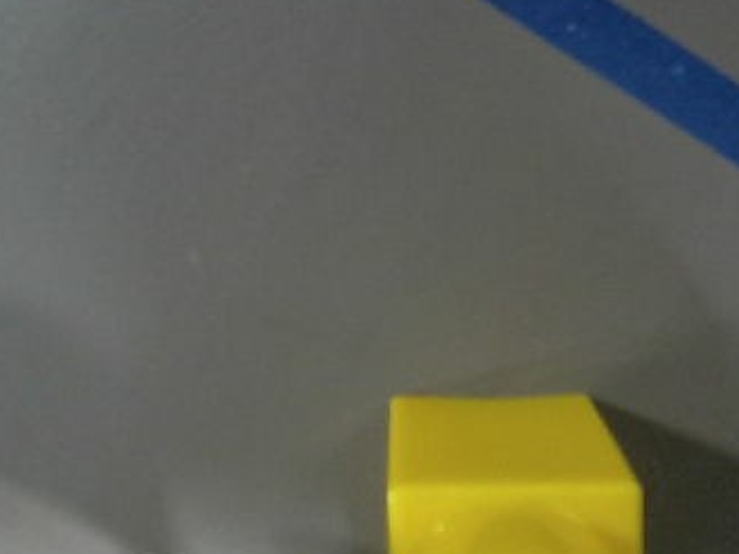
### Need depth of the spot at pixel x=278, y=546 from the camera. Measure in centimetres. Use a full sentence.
The range from the camera to the spot at pixel x=278, y=546 is 16.9 centimetres.

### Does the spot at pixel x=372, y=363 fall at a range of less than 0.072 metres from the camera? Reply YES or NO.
NO

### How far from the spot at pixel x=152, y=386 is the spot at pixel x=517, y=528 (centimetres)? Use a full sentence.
Taking depth into account, the spot at pixel x=517, y=528 and the spot at pixel x=152, y=386 are 6.6 centimetres apart.

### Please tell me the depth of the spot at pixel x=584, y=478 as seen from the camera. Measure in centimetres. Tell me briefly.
The spot at pixel x=584, y=478 sits 13.1 centimetres from the camera.

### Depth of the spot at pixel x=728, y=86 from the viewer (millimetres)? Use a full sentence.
In camera coordinates, the spot at pixel x=728, y=86 has a depth of 152 millimetres.

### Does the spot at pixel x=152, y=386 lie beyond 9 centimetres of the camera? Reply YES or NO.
YES

